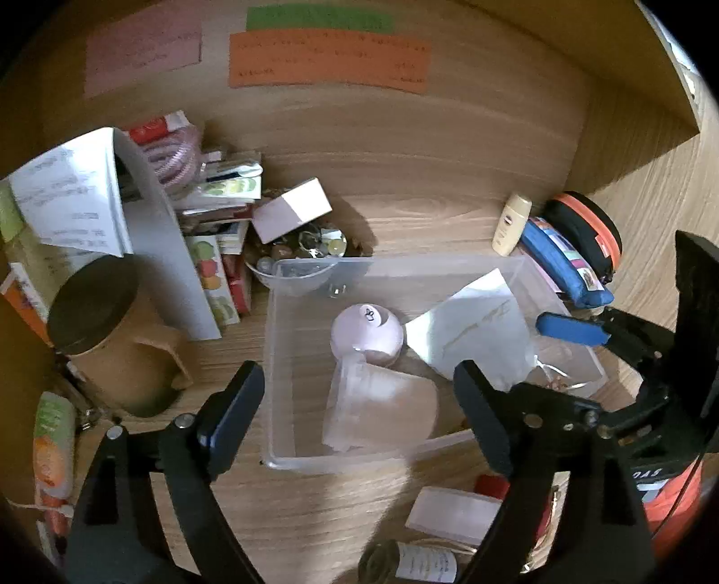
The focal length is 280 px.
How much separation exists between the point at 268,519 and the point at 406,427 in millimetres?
123

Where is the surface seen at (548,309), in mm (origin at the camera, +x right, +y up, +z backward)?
(187, -18, -223)

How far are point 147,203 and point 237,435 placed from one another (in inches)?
5.89

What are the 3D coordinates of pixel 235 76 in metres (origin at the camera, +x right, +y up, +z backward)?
(-0.116, 0.205, -0.185)

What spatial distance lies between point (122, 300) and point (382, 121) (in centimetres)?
28.8

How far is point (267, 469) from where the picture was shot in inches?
6.53

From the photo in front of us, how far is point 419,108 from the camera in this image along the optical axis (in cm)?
25.2

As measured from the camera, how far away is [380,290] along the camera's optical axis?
10.56 inches

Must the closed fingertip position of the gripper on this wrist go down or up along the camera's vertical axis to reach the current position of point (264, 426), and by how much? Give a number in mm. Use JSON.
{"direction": "down", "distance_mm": 36}

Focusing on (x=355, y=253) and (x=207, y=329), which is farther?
(x=355, y=253)

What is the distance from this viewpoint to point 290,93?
0.701 ft

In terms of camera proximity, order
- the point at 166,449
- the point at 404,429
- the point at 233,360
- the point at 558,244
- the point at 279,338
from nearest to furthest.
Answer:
1. the point at 166,449
2. the point at 404,429
3. the point at 279,338
4. the point at 233,360
5. the point at 558,244

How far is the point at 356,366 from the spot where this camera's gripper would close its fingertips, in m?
0.034

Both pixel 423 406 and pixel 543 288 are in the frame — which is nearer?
pixel 423 406

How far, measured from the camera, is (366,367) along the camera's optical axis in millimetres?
163

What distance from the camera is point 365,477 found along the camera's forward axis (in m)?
0.169

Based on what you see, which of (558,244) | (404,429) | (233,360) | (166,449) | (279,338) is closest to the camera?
(166,449)

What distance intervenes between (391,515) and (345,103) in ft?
1.191

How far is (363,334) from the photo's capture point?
211mm

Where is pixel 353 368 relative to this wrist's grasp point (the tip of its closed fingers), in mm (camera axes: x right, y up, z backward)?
(-2, -11, -31)

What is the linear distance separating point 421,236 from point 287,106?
246 millimetres

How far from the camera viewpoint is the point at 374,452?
0.123 metres

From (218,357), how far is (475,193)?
376mm

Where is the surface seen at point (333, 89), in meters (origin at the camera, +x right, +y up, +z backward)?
(-0.024, 0.201, -0.221)

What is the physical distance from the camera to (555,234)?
1.068 ft

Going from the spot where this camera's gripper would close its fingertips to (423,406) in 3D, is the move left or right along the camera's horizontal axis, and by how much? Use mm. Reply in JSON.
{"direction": "right", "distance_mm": 39}

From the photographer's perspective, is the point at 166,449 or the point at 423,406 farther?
the point at 423,406
